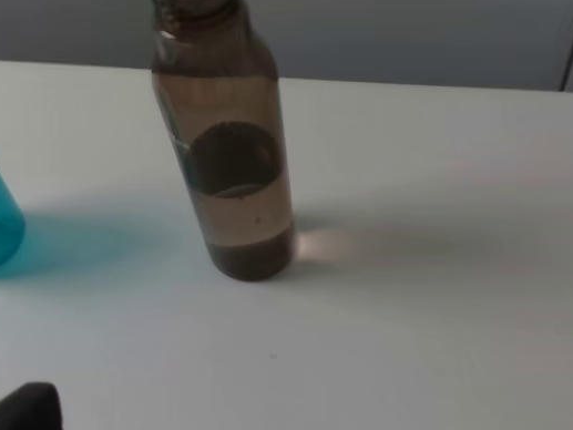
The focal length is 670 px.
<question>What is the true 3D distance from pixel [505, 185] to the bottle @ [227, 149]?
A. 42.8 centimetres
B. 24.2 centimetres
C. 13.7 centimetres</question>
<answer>B. 24.2 centimetres</answer>
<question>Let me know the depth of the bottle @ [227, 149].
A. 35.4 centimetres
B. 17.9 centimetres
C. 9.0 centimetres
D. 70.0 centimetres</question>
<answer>A. 35.4 centimetres</answer>
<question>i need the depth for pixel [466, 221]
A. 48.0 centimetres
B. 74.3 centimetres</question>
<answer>A. 48.0 centimetres</answer>
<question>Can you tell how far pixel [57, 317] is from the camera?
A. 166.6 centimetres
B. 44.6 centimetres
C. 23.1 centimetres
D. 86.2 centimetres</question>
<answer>B. 44.6 centimetres</answer>
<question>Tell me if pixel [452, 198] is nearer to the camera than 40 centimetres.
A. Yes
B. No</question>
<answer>B. No</answer>
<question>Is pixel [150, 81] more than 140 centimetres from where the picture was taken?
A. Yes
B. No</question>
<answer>B. No</answer>
